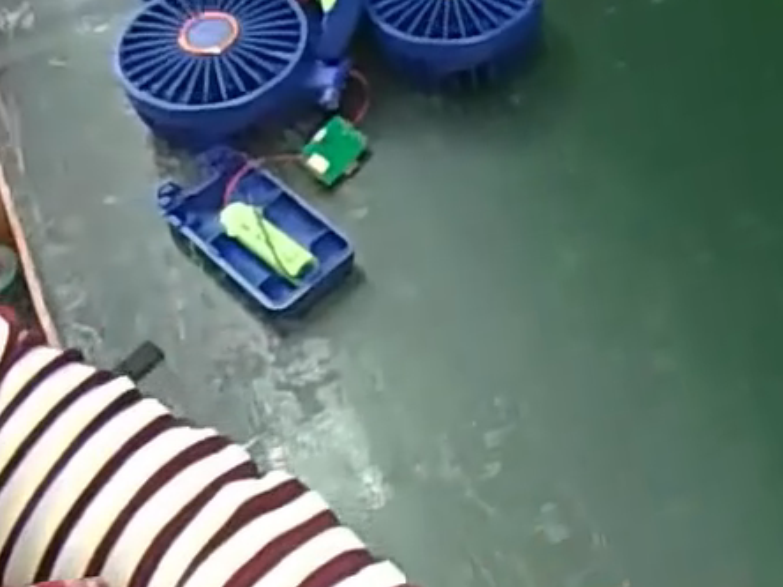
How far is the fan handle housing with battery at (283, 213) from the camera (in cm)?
45.3
